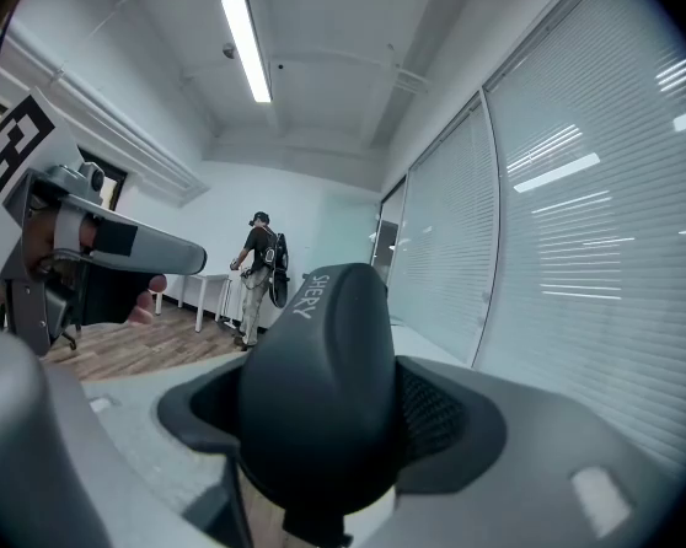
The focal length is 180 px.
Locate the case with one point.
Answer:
(319, 395)

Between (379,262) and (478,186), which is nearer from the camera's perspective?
(478,186)

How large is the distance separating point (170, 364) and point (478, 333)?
2.249 meters

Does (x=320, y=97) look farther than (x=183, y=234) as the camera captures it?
No

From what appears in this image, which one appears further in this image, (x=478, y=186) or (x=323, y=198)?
(x=323, y=198)

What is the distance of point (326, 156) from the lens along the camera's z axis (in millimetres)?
2729

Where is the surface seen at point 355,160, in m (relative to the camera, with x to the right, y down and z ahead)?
(0.241, -1.888, 2.787)

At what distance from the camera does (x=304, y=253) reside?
2.688 metres

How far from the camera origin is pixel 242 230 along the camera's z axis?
2578mm

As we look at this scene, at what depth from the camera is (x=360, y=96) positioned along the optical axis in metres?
1.966

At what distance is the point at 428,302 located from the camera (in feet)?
3.608

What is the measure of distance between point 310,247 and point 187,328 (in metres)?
2.069

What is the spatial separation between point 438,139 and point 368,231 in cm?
167.2

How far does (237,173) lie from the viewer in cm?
255.7

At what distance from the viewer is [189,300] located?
2469mm

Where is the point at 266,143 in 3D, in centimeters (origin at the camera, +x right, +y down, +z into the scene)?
(-130.1, -227.4, 262.3)

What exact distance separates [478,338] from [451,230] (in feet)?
2.076

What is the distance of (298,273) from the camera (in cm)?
268.5
